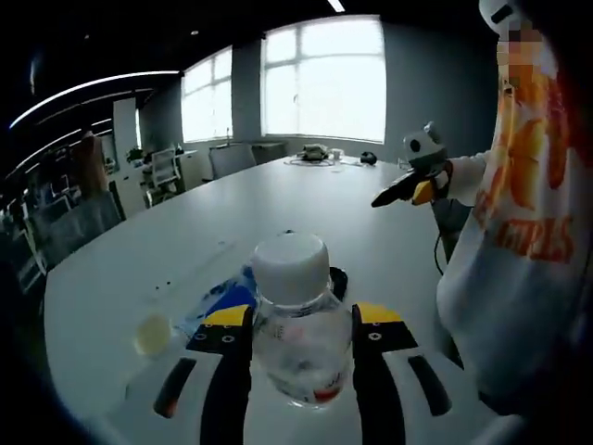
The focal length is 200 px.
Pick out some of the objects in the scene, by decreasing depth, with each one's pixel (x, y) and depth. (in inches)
office chair: [165, 172]; 99.4 in
office chair: [263, 152]; 90.6 in
black round object: [369, 158]; 59.8 in
office chair: [226, 159]; 55.3 in
black round object: [339, 279]; 14.7 in

